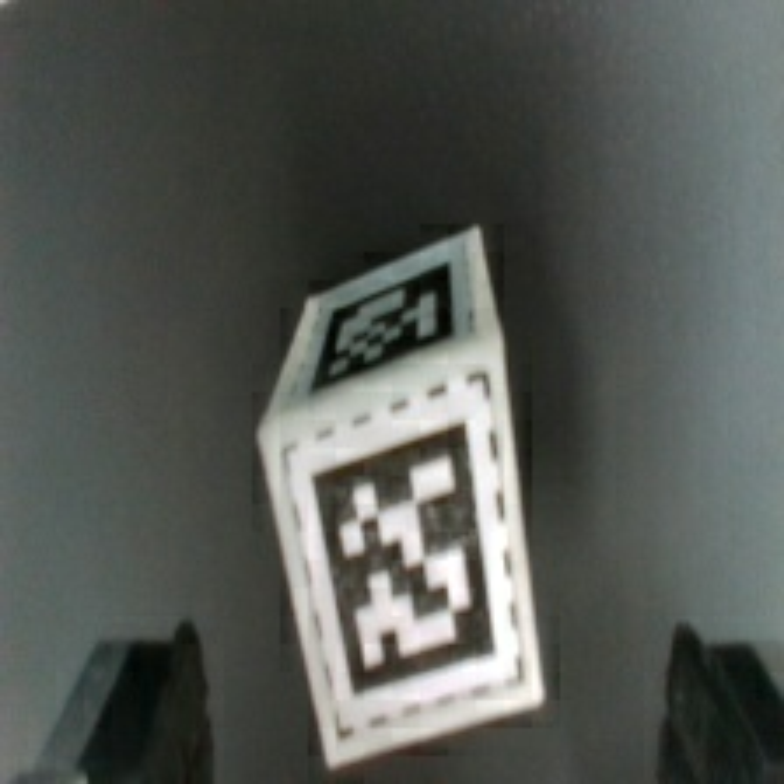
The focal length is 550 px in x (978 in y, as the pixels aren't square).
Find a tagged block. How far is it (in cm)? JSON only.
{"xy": [386, 439], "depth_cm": 6.8}
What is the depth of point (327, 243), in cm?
9.5
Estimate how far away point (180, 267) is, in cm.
9.7
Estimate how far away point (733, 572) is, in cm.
10.5
